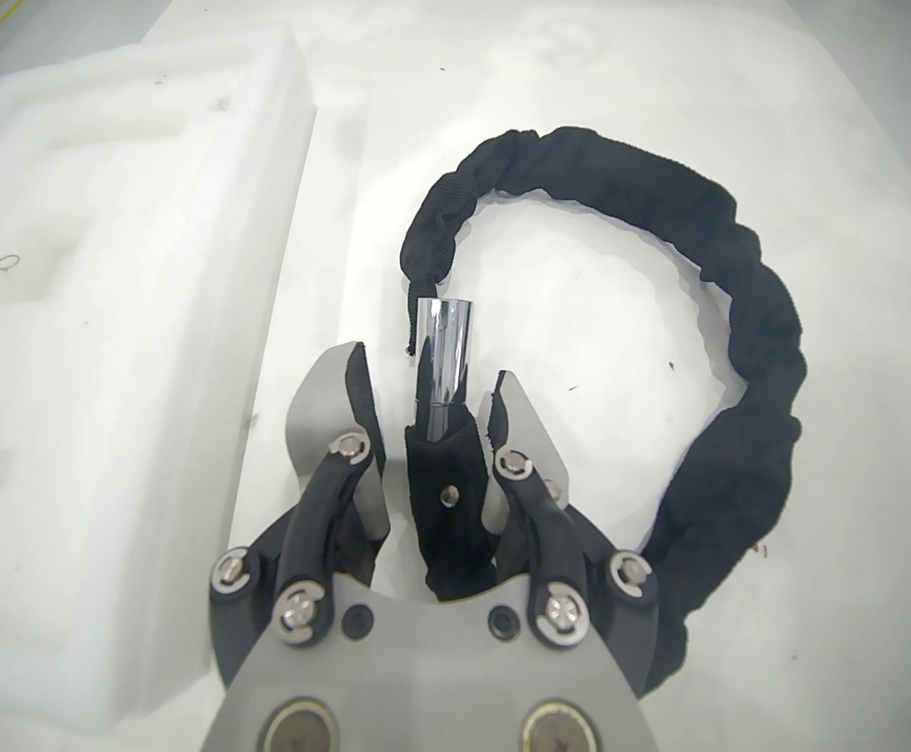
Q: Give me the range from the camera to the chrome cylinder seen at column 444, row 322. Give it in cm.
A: 11.4
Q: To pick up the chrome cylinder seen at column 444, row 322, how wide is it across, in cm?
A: 1.7
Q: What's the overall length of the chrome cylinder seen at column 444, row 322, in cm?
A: 4.7
